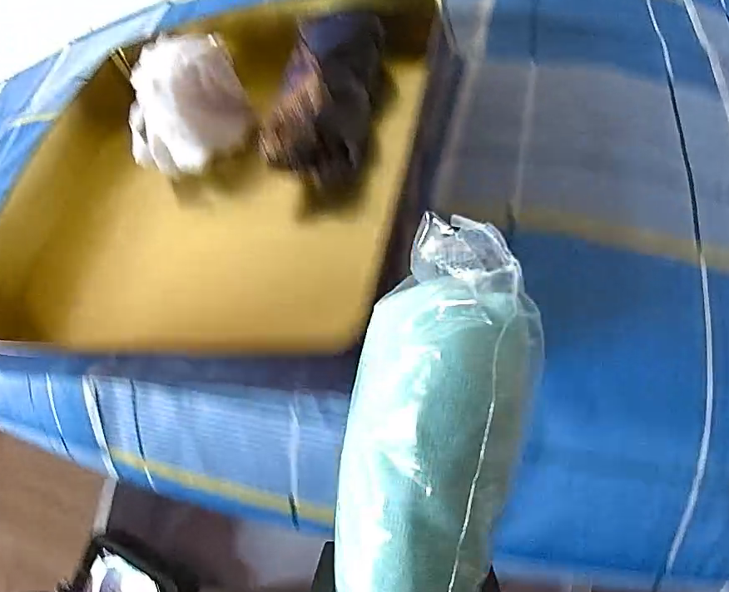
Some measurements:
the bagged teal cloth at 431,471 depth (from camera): 3 inches
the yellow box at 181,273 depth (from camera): 11 inches
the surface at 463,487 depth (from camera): 3 inches
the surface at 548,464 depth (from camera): 8 inches
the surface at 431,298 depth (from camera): 3 inches
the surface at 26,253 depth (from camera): 12 inches
